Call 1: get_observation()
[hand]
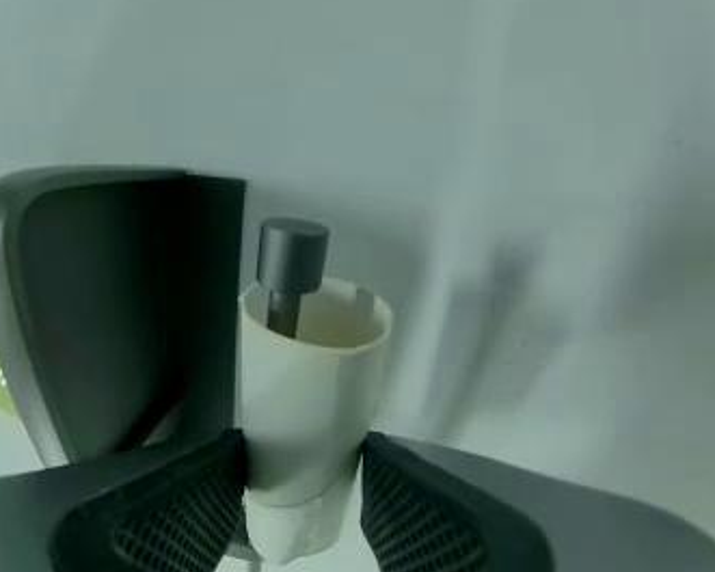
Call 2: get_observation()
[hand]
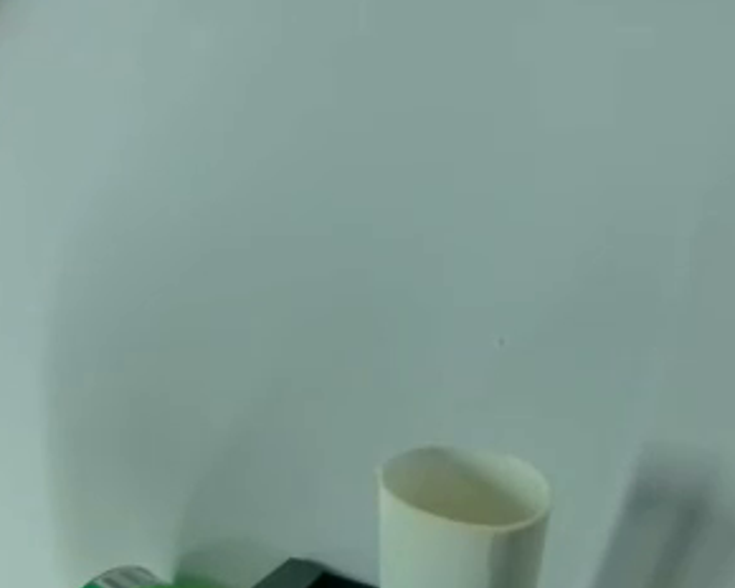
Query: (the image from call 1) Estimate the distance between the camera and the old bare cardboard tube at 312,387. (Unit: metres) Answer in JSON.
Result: {"value_m": 0.074}
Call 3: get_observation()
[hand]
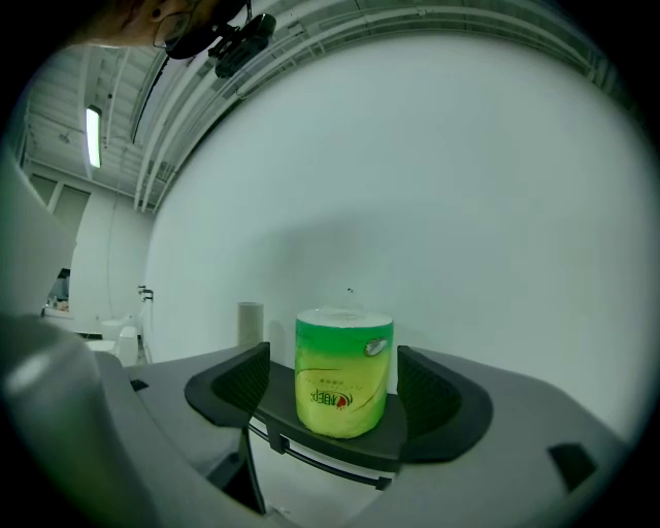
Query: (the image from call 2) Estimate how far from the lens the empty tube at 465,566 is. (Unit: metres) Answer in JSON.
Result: {"value_m": 0.056}
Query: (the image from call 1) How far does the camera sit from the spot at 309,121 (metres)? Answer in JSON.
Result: {"value_m": 0.117}
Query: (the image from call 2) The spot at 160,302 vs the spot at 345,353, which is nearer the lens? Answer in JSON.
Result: {"value": "spot at 345,353"}
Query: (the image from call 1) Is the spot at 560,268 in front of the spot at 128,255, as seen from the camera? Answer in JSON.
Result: {"value": false}
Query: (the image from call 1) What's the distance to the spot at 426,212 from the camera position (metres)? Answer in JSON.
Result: {"value_m": 0.128}
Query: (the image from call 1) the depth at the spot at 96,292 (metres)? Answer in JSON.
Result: {"value_m": 0.090}
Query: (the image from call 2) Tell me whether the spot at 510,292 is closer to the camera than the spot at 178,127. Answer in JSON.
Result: {"value": true}
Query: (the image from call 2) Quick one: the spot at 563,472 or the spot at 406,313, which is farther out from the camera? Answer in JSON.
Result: {"value": "spot at 406,313"}
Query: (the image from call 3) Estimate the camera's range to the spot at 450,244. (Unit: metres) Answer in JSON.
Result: {"value_m": 0.145}
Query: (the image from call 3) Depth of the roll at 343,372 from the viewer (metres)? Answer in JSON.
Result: {"value_m": 0.096}
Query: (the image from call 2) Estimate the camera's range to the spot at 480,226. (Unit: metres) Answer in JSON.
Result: {"value_m": 0.146}
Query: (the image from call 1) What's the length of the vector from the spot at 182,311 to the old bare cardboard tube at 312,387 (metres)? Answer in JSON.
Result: {"value_m": 0.103}
